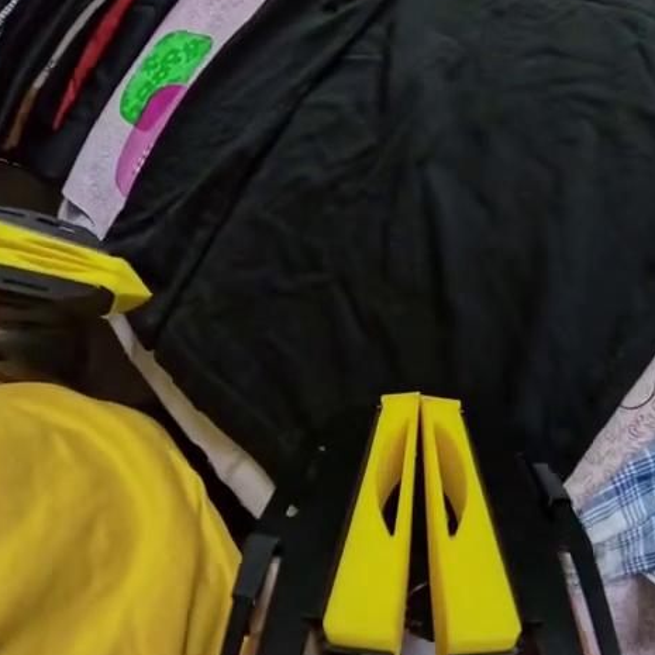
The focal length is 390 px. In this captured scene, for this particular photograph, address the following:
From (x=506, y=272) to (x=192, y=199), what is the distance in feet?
0.80

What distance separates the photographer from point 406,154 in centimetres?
22.7

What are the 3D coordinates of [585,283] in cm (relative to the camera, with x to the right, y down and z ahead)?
(12.2, -2.5, 16.4)

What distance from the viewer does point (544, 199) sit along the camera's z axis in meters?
0.18

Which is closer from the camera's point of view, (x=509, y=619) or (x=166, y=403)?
(x=509, y=619)

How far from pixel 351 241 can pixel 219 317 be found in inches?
4.23

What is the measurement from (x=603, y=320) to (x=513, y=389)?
0.06 meters

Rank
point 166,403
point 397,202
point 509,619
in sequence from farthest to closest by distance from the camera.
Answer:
1. point 166,403
2. point 397,202
3. point 509,619

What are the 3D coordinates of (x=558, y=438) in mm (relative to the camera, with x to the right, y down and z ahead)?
(106, 50, 156)

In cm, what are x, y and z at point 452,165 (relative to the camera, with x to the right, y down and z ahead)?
(6.7, -9.4, 21.1)

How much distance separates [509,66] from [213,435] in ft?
1.05

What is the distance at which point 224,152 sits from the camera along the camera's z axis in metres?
0.30

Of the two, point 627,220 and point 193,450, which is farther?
point 193,450

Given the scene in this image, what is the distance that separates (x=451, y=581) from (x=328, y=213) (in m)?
0.22

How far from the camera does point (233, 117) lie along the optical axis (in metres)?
0.31

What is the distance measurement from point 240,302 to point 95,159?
13.65 inches

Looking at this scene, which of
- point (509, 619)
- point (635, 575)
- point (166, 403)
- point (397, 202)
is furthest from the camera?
point (166, 403)

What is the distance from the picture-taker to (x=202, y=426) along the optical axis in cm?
29.4

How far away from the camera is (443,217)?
209 millimetres

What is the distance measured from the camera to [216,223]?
0.968ft

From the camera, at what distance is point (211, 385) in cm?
27.3

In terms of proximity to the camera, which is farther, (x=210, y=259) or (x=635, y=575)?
(x=210, y=259)

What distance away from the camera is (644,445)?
0.14 m
